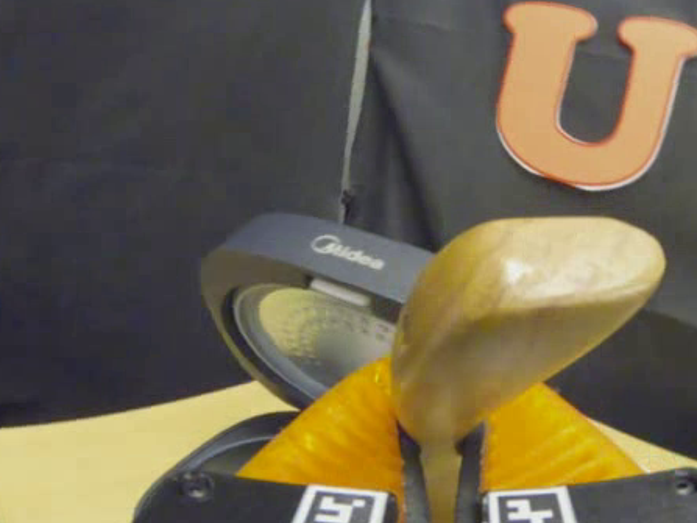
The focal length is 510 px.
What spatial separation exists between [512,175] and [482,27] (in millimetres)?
301

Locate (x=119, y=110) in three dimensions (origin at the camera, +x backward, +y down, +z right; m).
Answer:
(-0.935, -0.327, -0.495)

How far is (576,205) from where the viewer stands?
71.0cm

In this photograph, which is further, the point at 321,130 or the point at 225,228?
the point at 225,228

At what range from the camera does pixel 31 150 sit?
2.745 feet

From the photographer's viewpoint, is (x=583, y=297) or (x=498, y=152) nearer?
(x=583, y=297)

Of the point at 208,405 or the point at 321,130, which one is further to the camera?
the point at 321,130

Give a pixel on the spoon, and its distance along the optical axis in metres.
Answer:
(520, 314), 0.076 metres

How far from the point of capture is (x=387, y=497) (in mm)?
78

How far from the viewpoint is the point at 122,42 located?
88.4 centimetres

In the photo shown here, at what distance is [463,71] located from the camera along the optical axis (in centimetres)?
79.2

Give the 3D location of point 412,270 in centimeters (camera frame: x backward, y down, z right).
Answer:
(-22.9, 0.5, 2.9)

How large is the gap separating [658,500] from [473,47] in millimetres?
862

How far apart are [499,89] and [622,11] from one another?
25.6 cm

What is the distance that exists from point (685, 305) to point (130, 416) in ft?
2.79

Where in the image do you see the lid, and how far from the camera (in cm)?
(301, 306), 31.8 cm

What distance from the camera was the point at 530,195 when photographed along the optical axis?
759 millimetres

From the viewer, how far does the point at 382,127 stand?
36.17 inches

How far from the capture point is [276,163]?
1.06 metres
